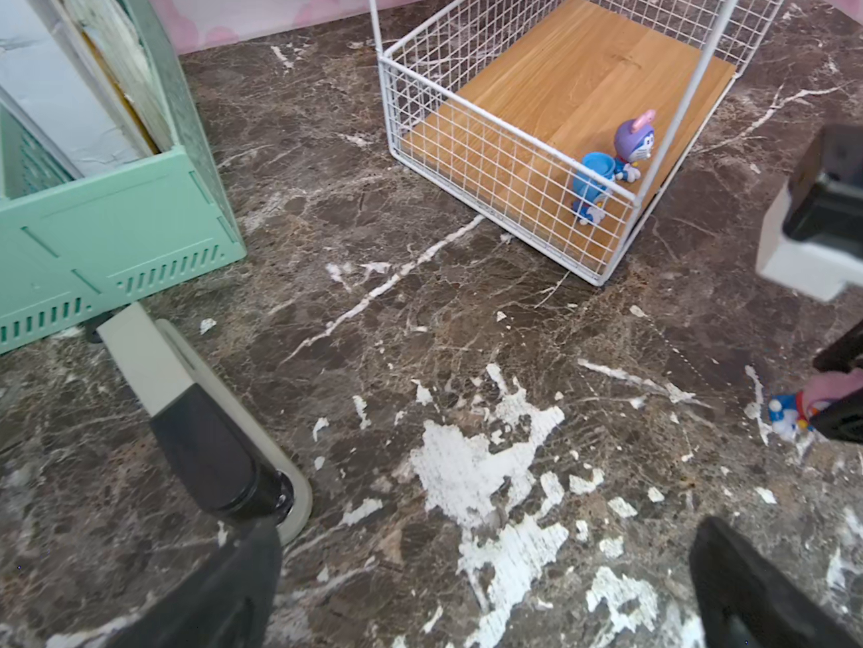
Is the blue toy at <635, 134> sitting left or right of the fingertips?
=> Right, judging by the image.
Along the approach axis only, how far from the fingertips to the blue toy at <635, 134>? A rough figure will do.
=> 11 in ahead.
